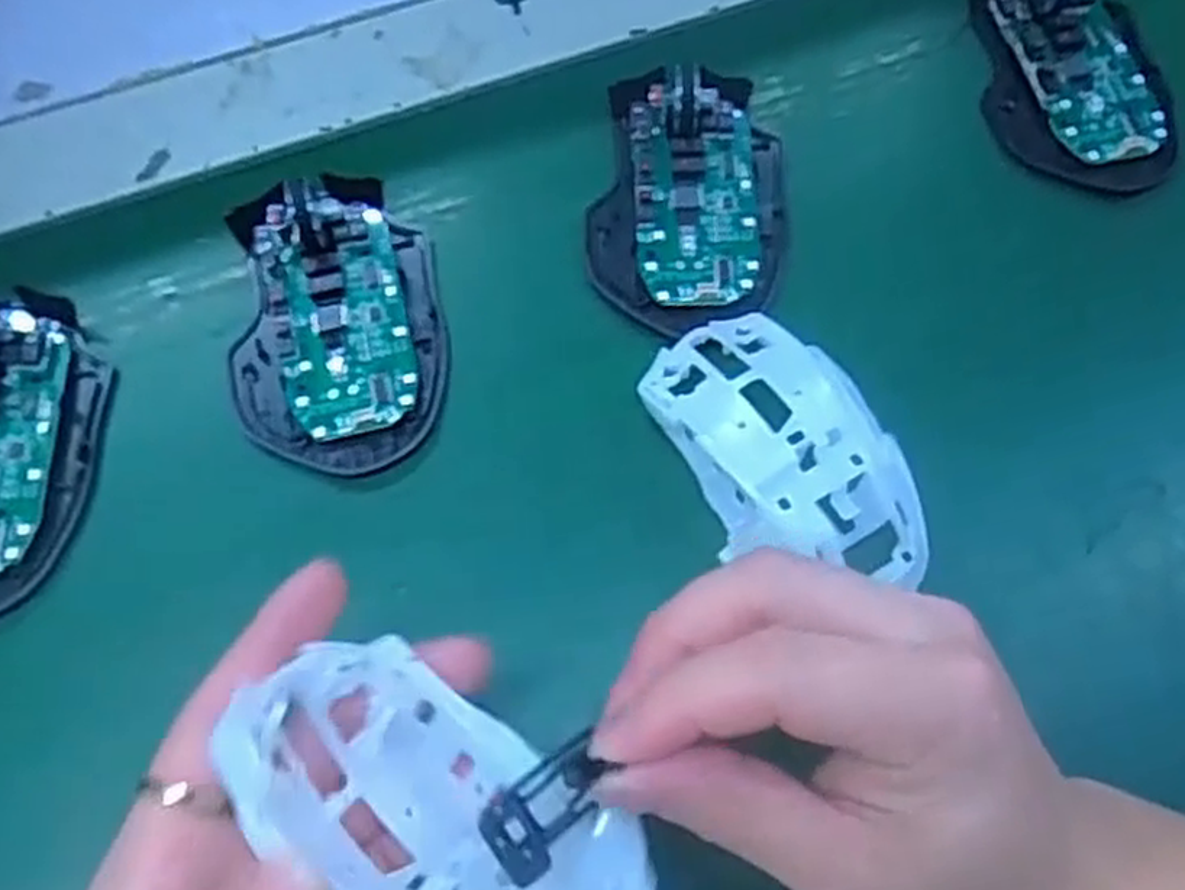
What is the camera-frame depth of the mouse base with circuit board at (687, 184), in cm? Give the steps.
Opposite edges: (674, 64), (674, 340)
True size across the view ≈ 10.4 cm
Size in pixels = 340 − 64 = 276 px
Focal length ≈ 1060 px
Depth = focal length × true size / size in pixels = 1060 × 10.4 / 276 = 39.9 cm
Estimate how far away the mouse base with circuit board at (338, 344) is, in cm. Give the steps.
Opposite edges: (336, 174), (336, 478)
True size across the view ≈ 10.9 cm
Size in pixels = 478 − 174 = 304 px
Depth = focal length × true size / size in pixels = 1060 × 10.9 / 304 = 38.0 cm
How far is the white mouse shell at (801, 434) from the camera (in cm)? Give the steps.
Opposite edges: (759, 312), (895, 585)
True size across the view ≈ 10.2 cm
Size in pixels = √((895 − 759)² + (585 − 312)²) = 305 px
Depth = focal length × true size / size in pixels = 1060 × 10.2 / 305 = 35.4 cm
